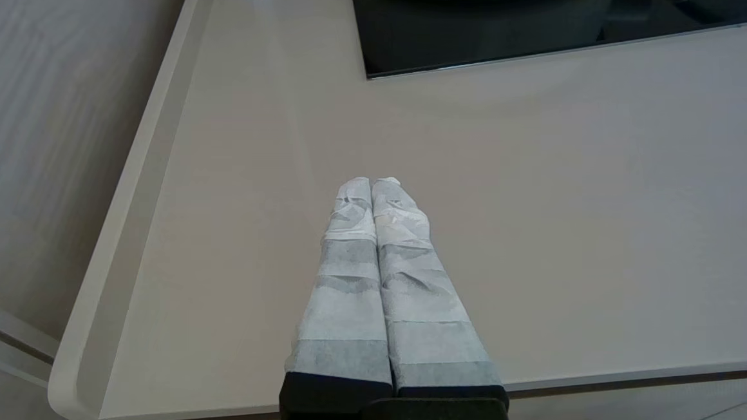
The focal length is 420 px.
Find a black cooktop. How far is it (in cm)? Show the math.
Location: (425, 33)
Edges: (359, 29), (704, 29)
Size in the image = 704 - 359 = 345 px
Actual size ~ 30.6 cm
Distance = focal length * actual size / size in the image = 420 * 30.6 / 345 = 37.3 cm
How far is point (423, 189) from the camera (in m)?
0.31
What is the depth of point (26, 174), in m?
0.31
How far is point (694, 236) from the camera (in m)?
0.26
